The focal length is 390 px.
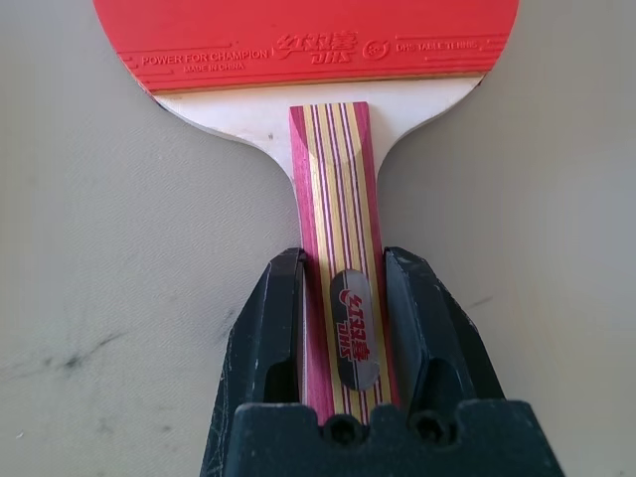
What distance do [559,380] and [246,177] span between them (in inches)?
5.61

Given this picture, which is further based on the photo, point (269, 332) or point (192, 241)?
point (192, 241)

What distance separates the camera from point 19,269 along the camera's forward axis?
0.422ft

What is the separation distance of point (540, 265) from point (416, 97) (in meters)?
0.084

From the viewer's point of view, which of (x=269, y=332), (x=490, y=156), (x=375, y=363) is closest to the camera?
(x=269, y=332)

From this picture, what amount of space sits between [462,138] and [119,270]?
139 millimetres

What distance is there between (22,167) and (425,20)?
14.6cm

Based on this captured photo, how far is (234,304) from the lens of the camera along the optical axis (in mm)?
137

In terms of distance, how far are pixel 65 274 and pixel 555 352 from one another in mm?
182

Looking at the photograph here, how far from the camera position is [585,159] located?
0.540 feet

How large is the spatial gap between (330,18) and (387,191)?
2.49 inches

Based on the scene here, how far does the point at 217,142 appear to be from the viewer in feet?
0.470

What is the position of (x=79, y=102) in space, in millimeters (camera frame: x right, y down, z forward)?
(-83, -48, 138)

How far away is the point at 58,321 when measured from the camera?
0.420 feet

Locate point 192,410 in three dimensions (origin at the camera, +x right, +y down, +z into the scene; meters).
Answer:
(-0.040, 0.058, 0.130)

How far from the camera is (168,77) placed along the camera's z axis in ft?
0.409

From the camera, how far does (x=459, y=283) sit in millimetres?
150

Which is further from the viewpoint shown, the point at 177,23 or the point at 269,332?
the point at 177,23

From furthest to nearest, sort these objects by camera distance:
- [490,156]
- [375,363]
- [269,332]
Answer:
[490,156] > [375,363] > [269,332]

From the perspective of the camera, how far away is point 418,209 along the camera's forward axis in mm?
151

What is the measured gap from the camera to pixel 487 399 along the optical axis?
0.064 metres

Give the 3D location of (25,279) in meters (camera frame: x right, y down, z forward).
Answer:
(-0.095, 0.014, 0.128)

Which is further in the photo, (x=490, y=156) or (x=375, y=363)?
(x=490, y=156)
